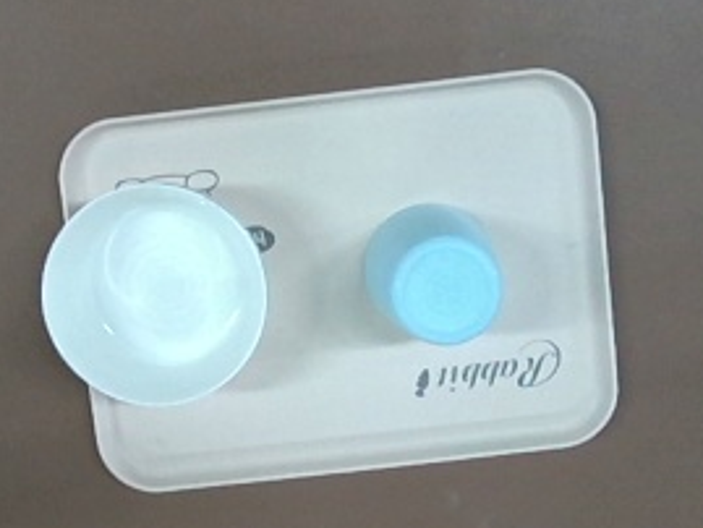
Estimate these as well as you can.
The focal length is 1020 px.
<question>Quick one: depth of the tray located at (544, 142)?</question>
<answer>I'd estimate 23.0 inches.</answer>
<question>At what distance from the camera does the spot at pixel (275, 244) appear?</question>
<answer>Close to 23.0 inches.</answer>
<question>What's the camera depth reading for the spot at pixel (48, 511)?</question>
<answer>23.6 inches from the camera.</answer>
<question>Work out how far the spot at pixel (333, 424) is from the camera's viewpoint.</question>
<answer>It's roughly 23.6 inches from the lens.</answer>
<question>how far away is the spot at pixel (364, 435) from the camera in this shot</question>
<answer>The depth is 23.7 inches.</answer>
<question>How much distance separates the camera from the spot at pixel (129, 176)?</question>
<answer>22.6 inches.</answer>
<question>Compute the norm of the vector from the tray located at (544, 142) to the spot at pixel (565, 500).</question>
<answer>Just about 8.4 inches.</answer>
<question>Depth estimate for the spot at pixel (565, 500), please.</question>
<answer>Estimated at 24.2 inches.</answer>
